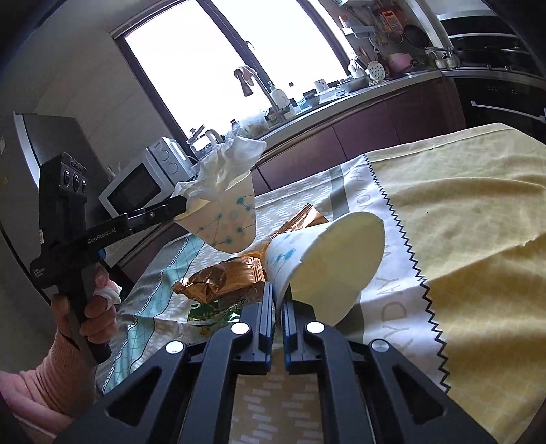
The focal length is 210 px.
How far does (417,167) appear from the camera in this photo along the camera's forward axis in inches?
9.42

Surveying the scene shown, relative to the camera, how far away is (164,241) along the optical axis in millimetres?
737

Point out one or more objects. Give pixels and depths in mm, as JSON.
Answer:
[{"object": "tissue-stuffed cup", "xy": [225, 222], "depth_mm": 212}, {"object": "gold wrapper", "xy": [221, 280], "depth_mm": 209}, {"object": "empty cup", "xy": [324, 259], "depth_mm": 149}]

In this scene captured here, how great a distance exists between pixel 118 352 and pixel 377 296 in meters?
0.415

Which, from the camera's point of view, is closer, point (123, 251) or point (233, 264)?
point (233, 264)

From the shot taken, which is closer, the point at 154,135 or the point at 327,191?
the point at 327,191

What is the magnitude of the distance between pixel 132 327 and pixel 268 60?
164.1 centimetres

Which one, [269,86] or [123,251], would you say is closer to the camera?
[123,251]

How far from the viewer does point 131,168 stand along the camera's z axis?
753 millimetres

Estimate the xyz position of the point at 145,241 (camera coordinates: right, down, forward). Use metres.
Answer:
(-0.511, 0.021, 0.716)

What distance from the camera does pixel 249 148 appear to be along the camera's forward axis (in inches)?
7.67

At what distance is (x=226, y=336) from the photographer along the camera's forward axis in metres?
0.073

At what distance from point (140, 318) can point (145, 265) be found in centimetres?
53.6

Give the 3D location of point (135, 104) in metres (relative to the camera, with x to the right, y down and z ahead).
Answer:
(-0.867, -0.826, 0.897)

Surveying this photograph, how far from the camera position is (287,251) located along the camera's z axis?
12.1 centimetres

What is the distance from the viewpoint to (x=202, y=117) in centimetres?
116.3

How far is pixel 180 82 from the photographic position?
101.7 centimetres

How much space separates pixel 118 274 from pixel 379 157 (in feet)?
3.354
